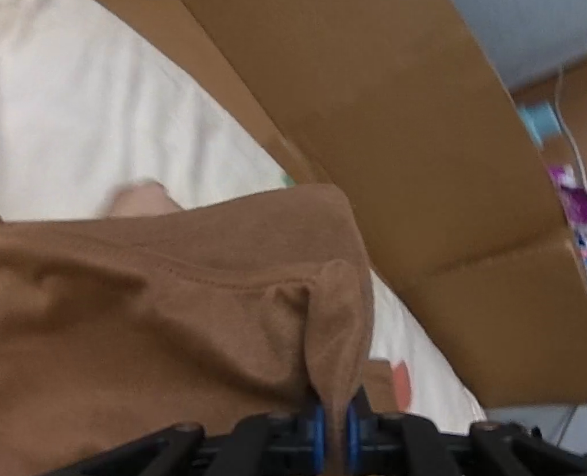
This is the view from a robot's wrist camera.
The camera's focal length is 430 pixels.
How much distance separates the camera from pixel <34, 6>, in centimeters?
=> That's 25.3 centimeters.
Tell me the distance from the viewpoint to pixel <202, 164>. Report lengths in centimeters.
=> About 32.4 centimeters from the camera.
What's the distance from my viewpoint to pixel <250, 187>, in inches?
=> The camera is 13.8 inches from pixel <250, 187>.
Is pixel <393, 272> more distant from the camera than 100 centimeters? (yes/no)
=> No
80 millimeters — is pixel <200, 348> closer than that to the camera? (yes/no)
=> No
